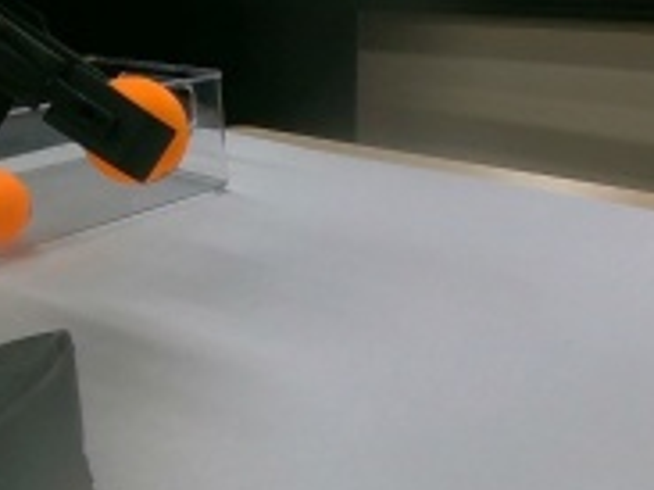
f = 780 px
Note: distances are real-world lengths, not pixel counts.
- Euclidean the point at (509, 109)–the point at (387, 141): 366 mm.
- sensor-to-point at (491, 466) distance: 238 mm.
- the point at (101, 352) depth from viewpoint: 324 mm.
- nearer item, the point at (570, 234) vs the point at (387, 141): The point at (570, 234).
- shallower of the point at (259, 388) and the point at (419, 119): The point at (259, 388).
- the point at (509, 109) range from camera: 1765 mm.
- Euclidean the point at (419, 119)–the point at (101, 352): 1687 mm.
